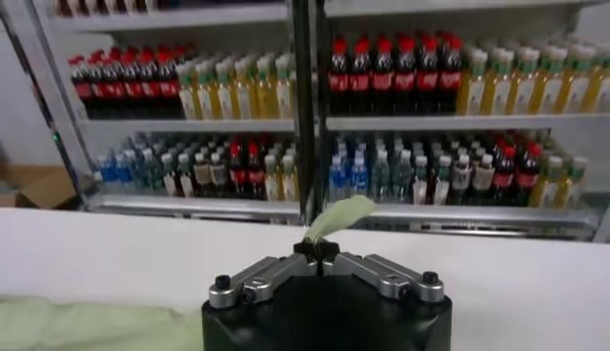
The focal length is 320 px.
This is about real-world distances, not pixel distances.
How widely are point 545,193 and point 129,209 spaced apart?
155.8 cm

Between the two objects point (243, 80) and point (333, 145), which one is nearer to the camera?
point (243, 80)

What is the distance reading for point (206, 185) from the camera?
1264 mm

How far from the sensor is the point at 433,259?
0.364 meters

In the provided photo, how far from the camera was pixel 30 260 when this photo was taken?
39.8cm

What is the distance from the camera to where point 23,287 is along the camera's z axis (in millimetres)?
360

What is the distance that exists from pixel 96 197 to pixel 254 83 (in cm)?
86.2

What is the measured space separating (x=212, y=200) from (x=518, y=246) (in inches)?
42.22

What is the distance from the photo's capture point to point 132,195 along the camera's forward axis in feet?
4.330

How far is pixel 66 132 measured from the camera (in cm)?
198.8

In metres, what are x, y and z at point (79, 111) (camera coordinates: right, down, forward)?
(-0.901, -0.278, 1.232)

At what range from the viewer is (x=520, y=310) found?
0.300 meters

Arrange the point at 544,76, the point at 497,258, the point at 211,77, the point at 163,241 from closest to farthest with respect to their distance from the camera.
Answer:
the point at 497,258 → the point at 163,241 → the point at 544,76 → the point at 211,77

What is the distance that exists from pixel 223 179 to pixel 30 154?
1789 millimetres

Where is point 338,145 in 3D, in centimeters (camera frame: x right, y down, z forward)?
(12.4, -14.1, 123.7)

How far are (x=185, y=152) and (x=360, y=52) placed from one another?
2.550 ft

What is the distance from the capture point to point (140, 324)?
306 mm

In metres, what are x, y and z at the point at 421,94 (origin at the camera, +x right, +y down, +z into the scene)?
(0.372, -0.281, 1.018)

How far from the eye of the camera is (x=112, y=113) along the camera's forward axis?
120.6 centimetres

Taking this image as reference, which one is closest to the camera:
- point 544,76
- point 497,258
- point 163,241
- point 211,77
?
point 497,258

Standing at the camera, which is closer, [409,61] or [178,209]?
[409,61]

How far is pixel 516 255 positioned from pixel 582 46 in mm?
952

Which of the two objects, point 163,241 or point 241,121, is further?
point 241,121
